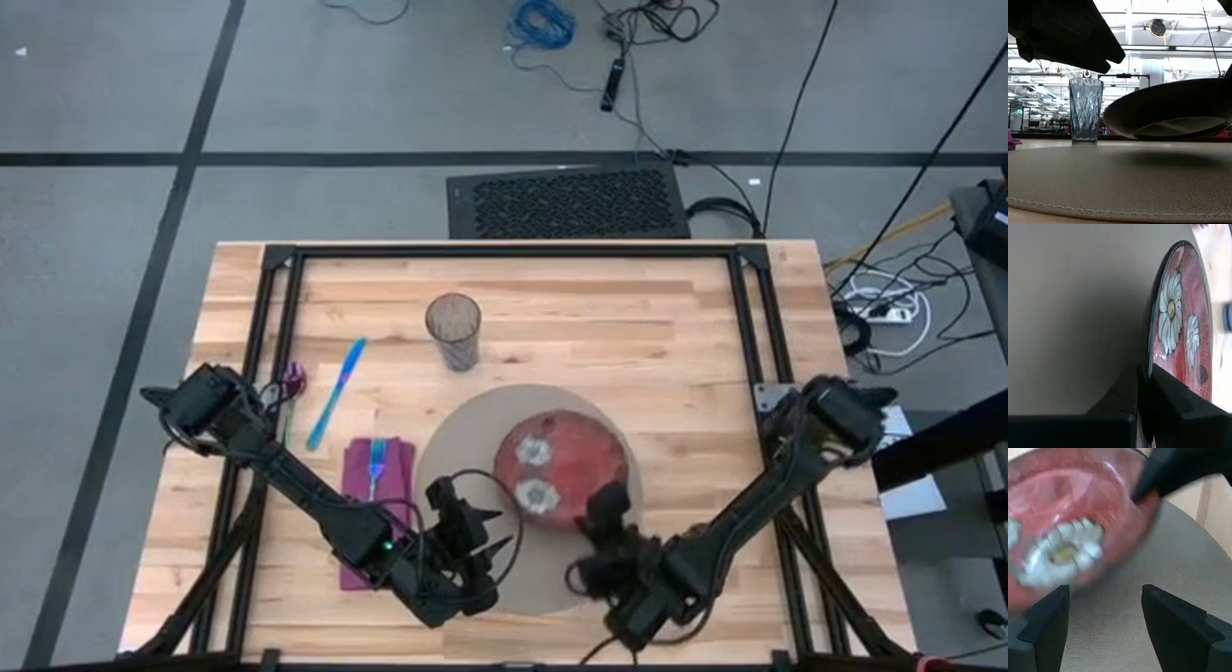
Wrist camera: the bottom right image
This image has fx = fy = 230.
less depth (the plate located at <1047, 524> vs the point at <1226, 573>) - The plate located at <1047, 524>.
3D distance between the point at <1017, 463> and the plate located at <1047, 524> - 10.3 centimeters.
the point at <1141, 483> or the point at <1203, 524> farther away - The point at <1203, 524>.
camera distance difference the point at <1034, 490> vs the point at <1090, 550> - 5.2 centimeters.
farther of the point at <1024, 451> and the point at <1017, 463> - The point at <1024, 451>.
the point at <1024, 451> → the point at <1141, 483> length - 26.4 centimeters.
